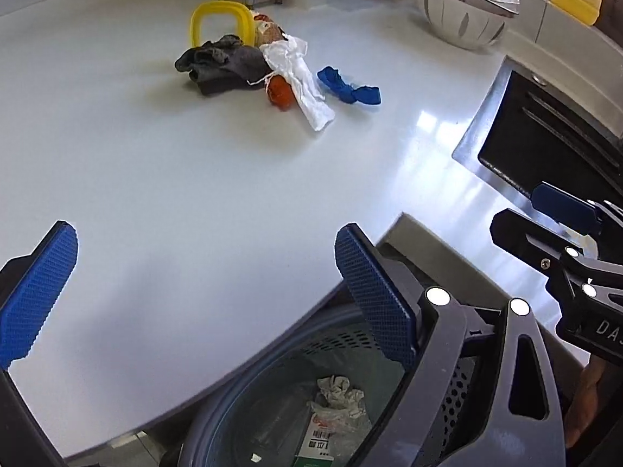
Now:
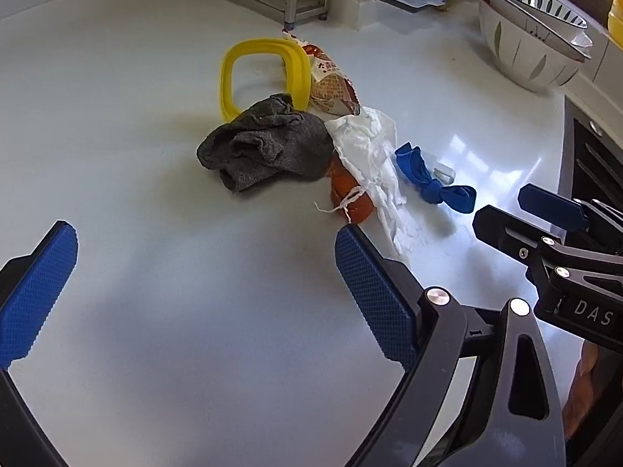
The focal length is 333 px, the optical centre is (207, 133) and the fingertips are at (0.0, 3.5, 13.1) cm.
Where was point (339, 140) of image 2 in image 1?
[266, 52]
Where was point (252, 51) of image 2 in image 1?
[211, 12]
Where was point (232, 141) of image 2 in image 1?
[196, 53]
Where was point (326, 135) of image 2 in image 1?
[260, 54]
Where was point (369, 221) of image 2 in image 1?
[292, 104]
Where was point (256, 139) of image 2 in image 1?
[210, 50]
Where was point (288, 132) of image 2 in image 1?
[233, 50]
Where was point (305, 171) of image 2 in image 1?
[247, 76]
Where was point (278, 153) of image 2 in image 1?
[225, 58]
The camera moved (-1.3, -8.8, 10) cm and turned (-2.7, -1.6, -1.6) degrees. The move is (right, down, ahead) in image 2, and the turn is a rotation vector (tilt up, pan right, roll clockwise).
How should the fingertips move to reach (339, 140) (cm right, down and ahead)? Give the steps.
Same point in image 1: (266, 52)
Lens distortion: small
With the camera's turn undone = (266, 52) rotated by (2.7, 1.6, 1.6) degrees = (279, 37)
Parallax in y = 37 − 140 = -103 px
Pixels from centre = 37 − 133 = -96 px
Depth = (focal length × move down − pixels from centre × move ahead) / parallax = (333 × (-8.8) − (-96) × 10) / (-103) = (-2930.4 − (-960)) / (-103) = -1970.4 / (-103) = 19.1 cm
Right of the camera ≈ 8.1 cm
Down from the camera ≈ 0.5 cm
Offset = (right, down, depth) − fingertips = (8.1, 0.5, 19.1) − (0.0, 3.5, 13.1) = (8.1, -3.0, 6.0) cm
Would closing now pinch that exact spot? no
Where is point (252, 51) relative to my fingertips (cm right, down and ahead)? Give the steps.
Same point in image 1: (211, 12)
Lens distortion: too large to triangulate
Depth by eye ≈ 23.7 cm
Right of the camera = (x − centre x) × depth / focal length = (252 − 207) × 23.7 / 333 = 3.2 cm
Down from the camera = (y − centre y) × depth / focal length = (51 − 133) × 23.7 / 333 = -5.8 cm
Offset = (right, down, depth) − fingertips = (3.2, -5.8, 23.7) − (0.0, 3.5, 13.1) = (3.2, -9.3, 10.6) cm
Would closing now pinch that exact spot? no
